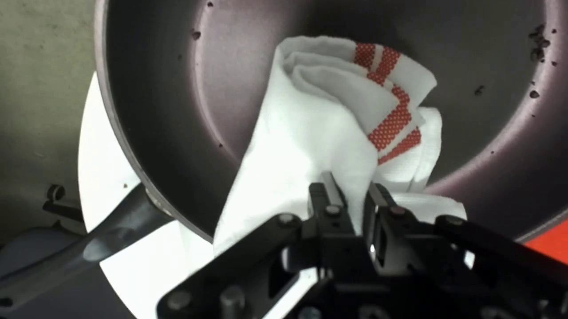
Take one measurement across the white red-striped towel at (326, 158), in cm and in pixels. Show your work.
True size ≈ 9.0 cm
Edge pixels: (253, 134), (421, 190)
Apparent size = √((421 - 253)² + (190 - 134)²) = 177 px
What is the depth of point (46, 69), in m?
1.097
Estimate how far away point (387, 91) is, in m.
0.153
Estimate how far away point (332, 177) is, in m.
0.150
